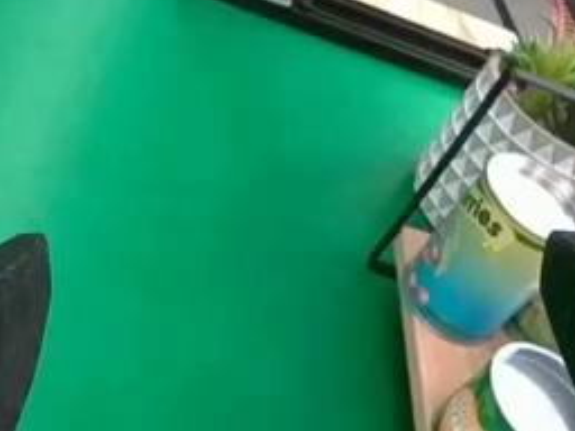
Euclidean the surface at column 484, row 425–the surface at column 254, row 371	5.3 in
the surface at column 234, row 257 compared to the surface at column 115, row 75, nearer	the surface at column 234, row 257
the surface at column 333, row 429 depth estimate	16.9 in
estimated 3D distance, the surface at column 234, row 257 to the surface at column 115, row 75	7.4 in
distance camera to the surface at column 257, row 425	16.2 in
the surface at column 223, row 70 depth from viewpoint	24.8 in
